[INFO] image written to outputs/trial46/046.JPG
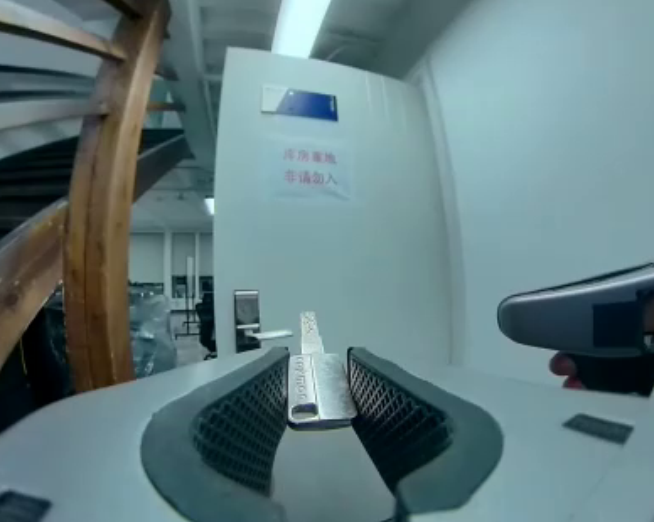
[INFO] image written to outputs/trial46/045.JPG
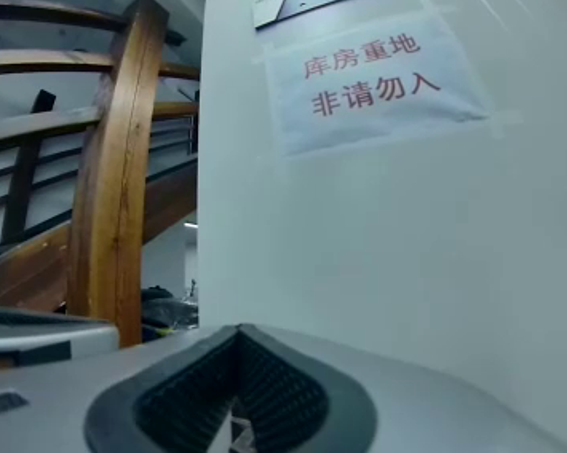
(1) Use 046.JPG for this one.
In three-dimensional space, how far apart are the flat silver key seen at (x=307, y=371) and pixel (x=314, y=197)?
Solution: 0.730 meters
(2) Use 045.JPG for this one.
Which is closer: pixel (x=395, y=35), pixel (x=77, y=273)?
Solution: Pixel (x=395, y=35)
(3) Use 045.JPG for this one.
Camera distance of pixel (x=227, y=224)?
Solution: 0.358 meters
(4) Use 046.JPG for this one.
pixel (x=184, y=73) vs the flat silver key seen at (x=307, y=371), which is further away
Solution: Pixel (x=184, y=73)
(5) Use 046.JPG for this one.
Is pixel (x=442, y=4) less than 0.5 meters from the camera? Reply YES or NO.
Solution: NO
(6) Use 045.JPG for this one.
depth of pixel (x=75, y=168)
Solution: 1.461 meters
